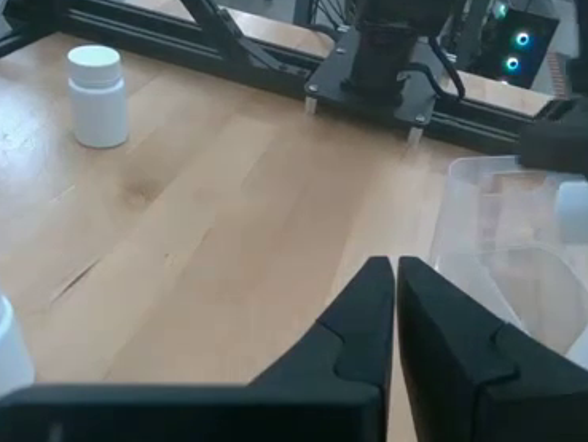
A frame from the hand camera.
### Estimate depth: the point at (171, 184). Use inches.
Approximately 15.8 inches

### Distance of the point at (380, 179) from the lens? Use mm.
Approximately 441 millimeters

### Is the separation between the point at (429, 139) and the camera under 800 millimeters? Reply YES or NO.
YES

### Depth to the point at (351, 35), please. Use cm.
Approximately 57.4 centimeters

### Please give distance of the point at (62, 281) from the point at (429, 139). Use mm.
Approximately 345 millimeters

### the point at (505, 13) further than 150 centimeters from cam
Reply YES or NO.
YES

